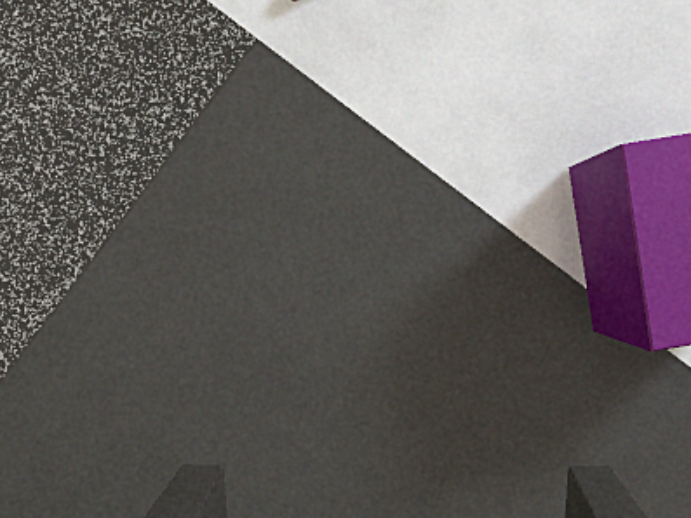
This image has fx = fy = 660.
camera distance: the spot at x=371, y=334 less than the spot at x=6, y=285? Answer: yes
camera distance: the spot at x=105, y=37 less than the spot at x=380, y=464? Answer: no
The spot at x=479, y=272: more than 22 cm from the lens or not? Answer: yes
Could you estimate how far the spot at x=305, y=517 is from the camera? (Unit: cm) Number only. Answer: 30.1
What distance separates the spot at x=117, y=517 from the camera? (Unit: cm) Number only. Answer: 30.5
